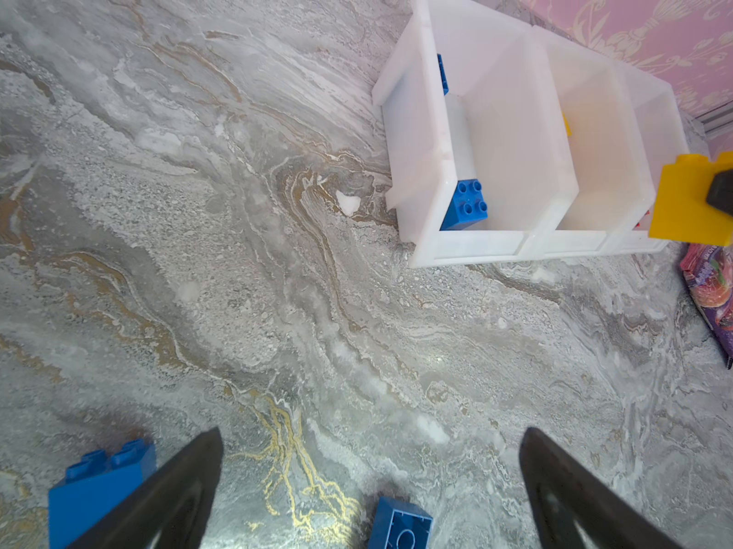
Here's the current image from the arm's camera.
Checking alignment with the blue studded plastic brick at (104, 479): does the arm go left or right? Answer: Left.
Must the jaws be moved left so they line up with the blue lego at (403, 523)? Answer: No.
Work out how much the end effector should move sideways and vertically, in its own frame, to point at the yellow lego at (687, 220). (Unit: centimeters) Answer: 17.2 cm to the right / 3.5 cm up.
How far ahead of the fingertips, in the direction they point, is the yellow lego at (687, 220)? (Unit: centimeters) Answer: 9.6 cm.
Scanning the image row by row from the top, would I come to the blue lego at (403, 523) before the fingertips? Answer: No.
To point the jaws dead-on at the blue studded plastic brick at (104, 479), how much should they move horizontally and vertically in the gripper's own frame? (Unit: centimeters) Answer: 11.6 cm to the left / 5.0 cm down.
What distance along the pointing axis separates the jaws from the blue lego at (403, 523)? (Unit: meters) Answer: 0.047 m.
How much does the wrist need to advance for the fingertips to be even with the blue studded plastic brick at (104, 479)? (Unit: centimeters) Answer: 2.2 cm.
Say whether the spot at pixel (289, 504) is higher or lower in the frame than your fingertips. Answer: Lower.
